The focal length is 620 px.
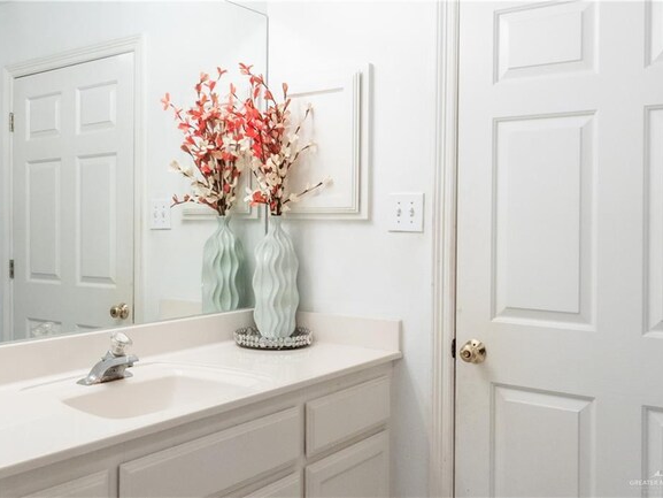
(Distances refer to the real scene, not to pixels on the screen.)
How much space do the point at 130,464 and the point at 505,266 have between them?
1053 mm

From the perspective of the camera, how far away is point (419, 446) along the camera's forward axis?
1791 millimetres

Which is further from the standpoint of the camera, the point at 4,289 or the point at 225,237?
the point at 225,237

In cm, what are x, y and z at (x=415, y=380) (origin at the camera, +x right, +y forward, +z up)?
(24, 180, -38)

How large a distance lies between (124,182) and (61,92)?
10.8 inches

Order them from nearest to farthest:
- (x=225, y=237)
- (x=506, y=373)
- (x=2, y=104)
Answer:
(x=2, y=104), (x=506, y=373), (x=225, y=237)

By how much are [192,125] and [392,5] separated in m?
0.69

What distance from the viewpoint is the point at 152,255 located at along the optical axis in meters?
1.74

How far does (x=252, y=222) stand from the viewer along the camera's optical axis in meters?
2.07

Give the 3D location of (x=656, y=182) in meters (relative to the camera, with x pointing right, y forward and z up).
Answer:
(0.77, 1.48, 0.16)

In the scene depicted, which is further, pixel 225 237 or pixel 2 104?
pixel 225 237

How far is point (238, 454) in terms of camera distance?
1.32 meters

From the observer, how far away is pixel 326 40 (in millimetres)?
1974

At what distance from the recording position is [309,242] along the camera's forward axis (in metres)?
2.01

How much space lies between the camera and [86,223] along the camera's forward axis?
5.15 ft

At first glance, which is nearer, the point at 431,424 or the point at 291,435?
the point at 291,435

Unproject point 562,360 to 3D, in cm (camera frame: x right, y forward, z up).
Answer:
(59, 159, -28)

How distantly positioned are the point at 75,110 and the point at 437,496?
1.41 metres

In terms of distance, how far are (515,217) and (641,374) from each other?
1.59 ft

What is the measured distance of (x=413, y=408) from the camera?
1801 millimetres

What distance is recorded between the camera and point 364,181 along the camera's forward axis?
6.17ft

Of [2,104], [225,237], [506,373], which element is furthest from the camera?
[225,237]

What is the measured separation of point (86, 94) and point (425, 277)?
3.36ft
